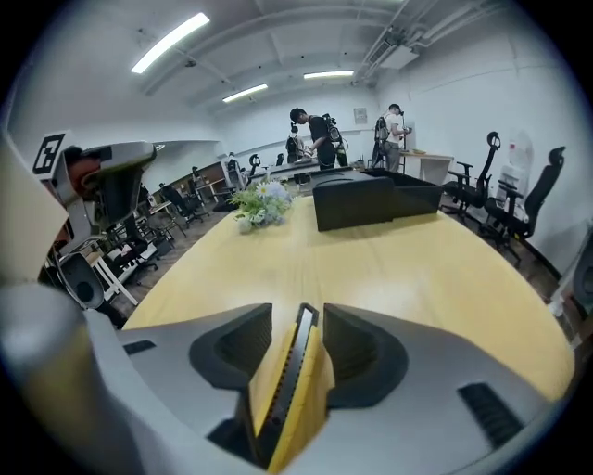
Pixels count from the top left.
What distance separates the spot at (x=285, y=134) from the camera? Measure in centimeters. Roughly 406.2cm.
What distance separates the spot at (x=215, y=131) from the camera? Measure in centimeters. Roughly 376.2cm.
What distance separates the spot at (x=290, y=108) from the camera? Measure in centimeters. Roughly 353.0cm.
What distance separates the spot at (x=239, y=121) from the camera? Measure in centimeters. Roughly 376.8cm.
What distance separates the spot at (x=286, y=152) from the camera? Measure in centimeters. Roughly 444.3cm.
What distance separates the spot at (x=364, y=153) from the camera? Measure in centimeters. Roughly 411.2cm.
